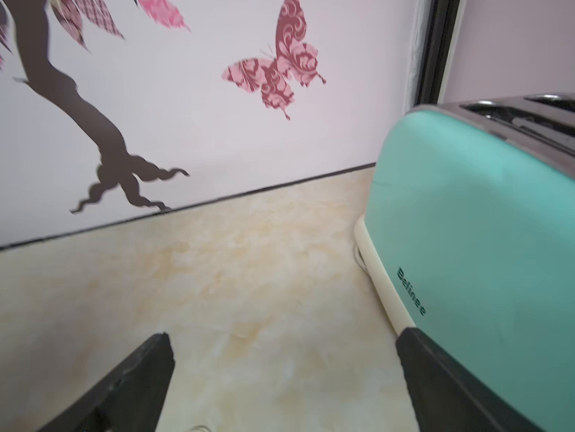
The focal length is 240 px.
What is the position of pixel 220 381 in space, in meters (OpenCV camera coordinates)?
(-0.071, 0.162, 0.260)

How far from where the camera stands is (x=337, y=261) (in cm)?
35.0

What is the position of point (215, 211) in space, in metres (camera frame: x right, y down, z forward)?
(-0.145, -0.010, 0.487)

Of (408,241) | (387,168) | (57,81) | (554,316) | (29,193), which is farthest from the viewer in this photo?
(29,193)

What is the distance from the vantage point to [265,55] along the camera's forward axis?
429 mm

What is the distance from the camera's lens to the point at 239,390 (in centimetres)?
25.2

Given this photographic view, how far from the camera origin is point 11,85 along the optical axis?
0.382 m

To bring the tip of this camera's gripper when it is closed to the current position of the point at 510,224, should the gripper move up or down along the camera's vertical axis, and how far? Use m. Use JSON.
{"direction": "up", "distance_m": 0.043}

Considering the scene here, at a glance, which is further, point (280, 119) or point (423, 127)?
point (280, 119)

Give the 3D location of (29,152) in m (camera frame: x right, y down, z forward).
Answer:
(-0.478, -0.110, 0.440)

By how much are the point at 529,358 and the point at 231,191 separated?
1.671 feet

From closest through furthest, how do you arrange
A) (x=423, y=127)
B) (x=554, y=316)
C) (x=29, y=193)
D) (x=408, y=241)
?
(x=554, y=316) → (x=423, y=127) → (x=408, y=241) → (x=29, y=193)

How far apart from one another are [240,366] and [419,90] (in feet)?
1.818

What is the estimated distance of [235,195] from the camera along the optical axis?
559 mm

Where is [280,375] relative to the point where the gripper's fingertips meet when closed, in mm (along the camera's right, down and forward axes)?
(-7, 107, 160)

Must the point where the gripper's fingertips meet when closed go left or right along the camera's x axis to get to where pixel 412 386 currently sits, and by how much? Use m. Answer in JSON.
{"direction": "right", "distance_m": 0.046}

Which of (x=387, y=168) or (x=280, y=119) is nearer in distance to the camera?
(x=387, y=168)

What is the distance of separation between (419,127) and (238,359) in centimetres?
28.5

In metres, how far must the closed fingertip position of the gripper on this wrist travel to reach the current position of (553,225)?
0.133

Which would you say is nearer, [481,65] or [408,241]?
[408,241]

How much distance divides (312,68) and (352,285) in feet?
1.231

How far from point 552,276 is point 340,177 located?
1.323ft

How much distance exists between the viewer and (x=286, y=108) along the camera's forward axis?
1.595ft

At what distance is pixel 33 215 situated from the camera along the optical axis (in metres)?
0.503

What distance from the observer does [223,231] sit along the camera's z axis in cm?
43.6

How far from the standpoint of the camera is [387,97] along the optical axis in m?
0.508

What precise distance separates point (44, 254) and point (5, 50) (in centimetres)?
32.4
